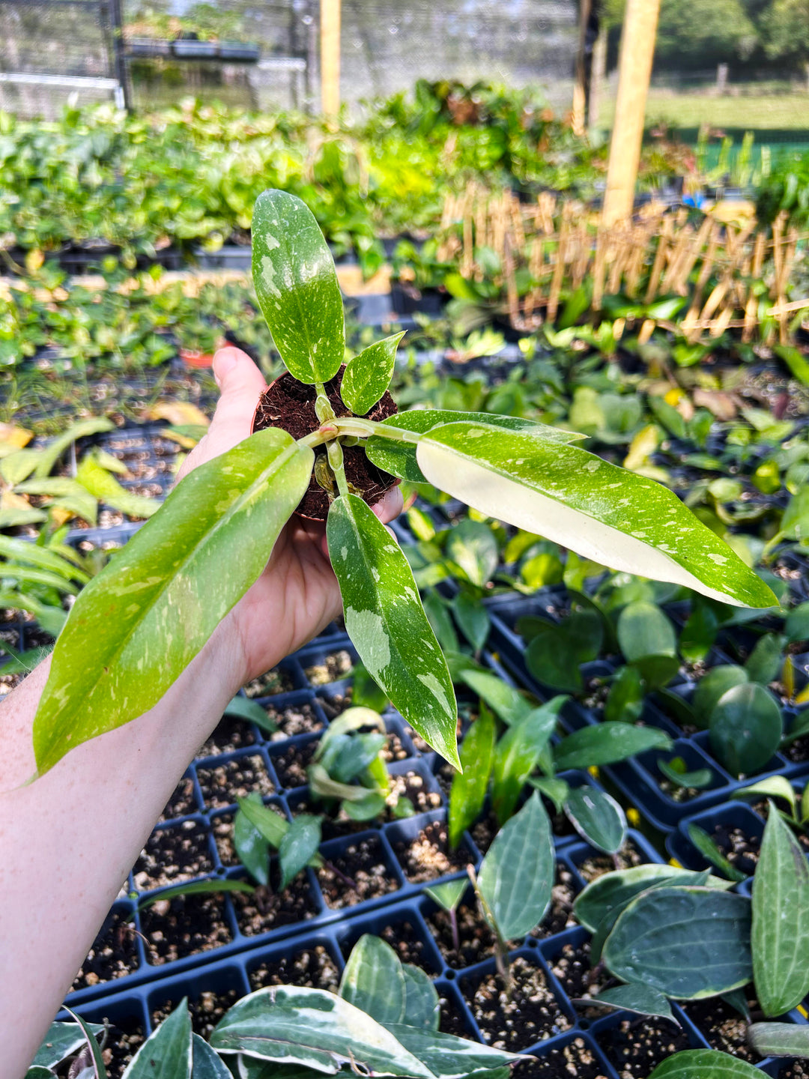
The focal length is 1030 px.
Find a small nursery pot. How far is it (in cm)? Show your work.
Location: (304, 421)
Edges: (275, 380), (375, 502)
Apparent size = sqrt((375 - 275)^2 + (502 - 380)^2) = 158 px
True size ≈ 7.2 cm
Distance = focal length * true size / apparent size = 1030 * 7.2 / 158 = 46.9 cm
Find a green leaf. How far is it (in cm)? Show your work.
Location: (585, 509)
Edges: (423, 438), (772, 597)
Apparent size = sqrt((772 - 423)^2 + (597 - 438)^2) = 384 px
True size ≈ 13.0 cm
Distance = focal length * true size / apparent size = 1030 * 13.0 / 384 = 34.9 cm
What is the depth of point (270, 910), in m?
0.553
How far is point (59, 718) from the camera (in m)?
0.315
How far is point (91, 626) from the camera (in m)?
0.323
